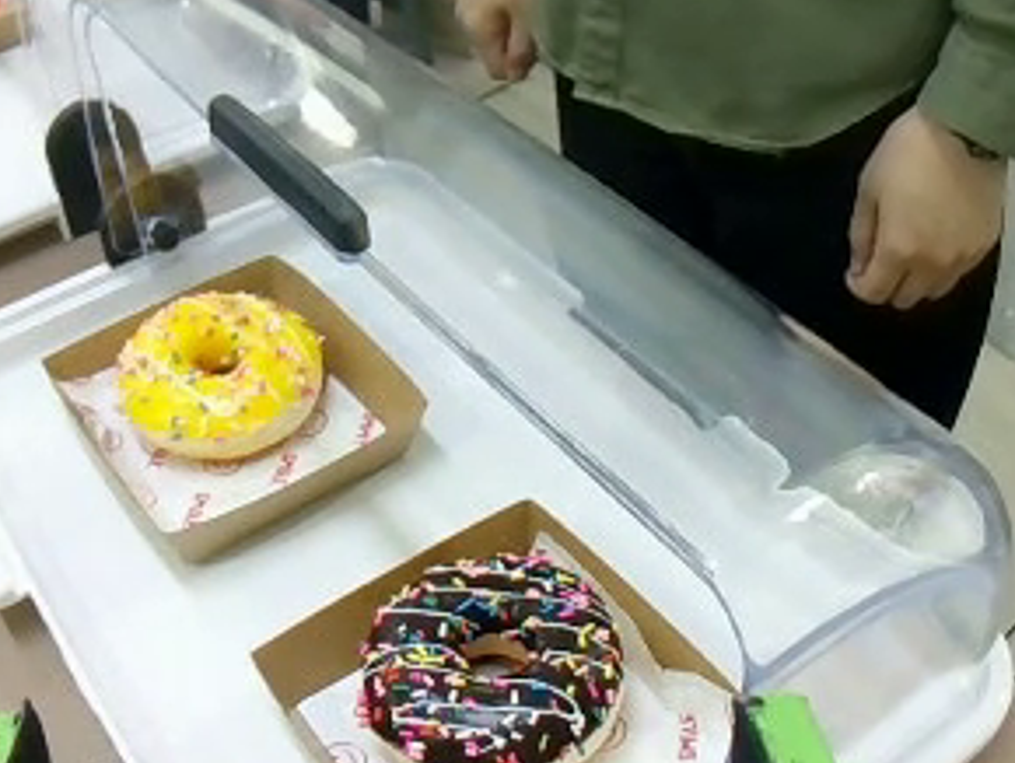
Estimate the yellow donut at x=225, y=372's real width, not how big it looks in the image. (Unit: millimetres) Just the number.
92
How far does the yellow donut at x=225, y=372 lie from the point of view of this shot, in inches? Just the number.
22.6
